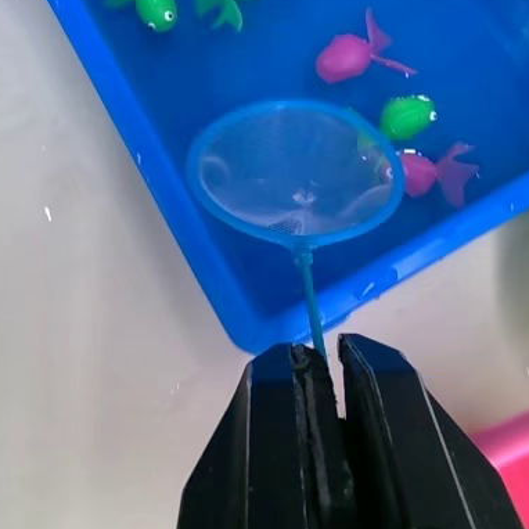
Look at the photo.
**What's the grasp width for the green fish near (406, 117)? Tell me briefly.**
Somewhere near 17 millimetres.

**How far away from the viewer does the green fish near (406, 117) sit? Tell me briefly.**
It's 233 millimetres away.

